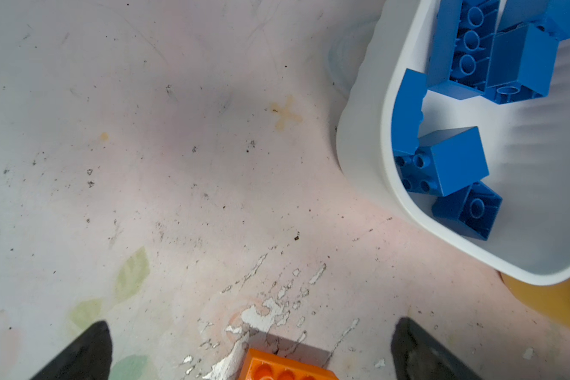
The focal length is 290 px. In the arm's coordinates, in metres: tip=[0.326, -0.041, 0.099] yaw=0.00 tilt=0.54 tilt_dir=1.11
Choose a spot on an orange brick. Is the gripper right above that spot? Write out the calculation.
Orange brick: pixel (282, 378)
Spot straight below the gripper: (213, 250)
Gap right in the picture: about 0.043 m
Gap up in the picture: about -0.076 m
Picture right, in the arm's axes = (cos(yaw), sin(yaw)) = (cos(0.00), sin(0.00)) = (1.000, 0.000)
Picture up, in the arm's axes = (-sin(yaw), cos(yaw)) = (0.000, 1.000)
Move = gap right * picture right + gap up * picture up = 0.043 * (1.000, 0.000) + (-0.076) * (0.000, 1.000) = (0.043, -0.076) m
Target = tip + move = (0.326, -0.041) + (0.043, -0.076) = (0.369, -0.117) m
Length of the move = sqrt(0.043^2 + (-0.076)^2) = 0.087 m
Lined up (within 0.02 m)? 0.087 >= 0.02, so no
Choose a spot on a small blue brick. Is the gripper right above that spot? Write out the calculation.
Small blue brick: pixel (544, 1)
Spot straight below the gripper: (213, 250)
Gap right in the picture: about 0.230 m
Gap up in the picture: about 0.156 m
Picture right, in the arm's axes = (cos(yaw), sin(yaw)) = (cos(0.00), sin(0.00)) = (1.000, 0.000)
Picture up, in the arm's axes = (-sin(yaw), cos(yaw)) = (0.000, 1.000)
Move = gap right * picture right + gap up * picture up = 0.230 * (1.000, 0.000) + 0.156 * (0.000, 1.000) = (0.230, 0.156) m
Target = tip + move = (0.326, -0.041) + (0.230, 0.156) = (0.556, 0.115) m
Length of the move = sqrt(0.230^2 + 0.156^2) = 0.278 m
Lined up (within 0.02 m)? 0.278 >= 0.02, so no
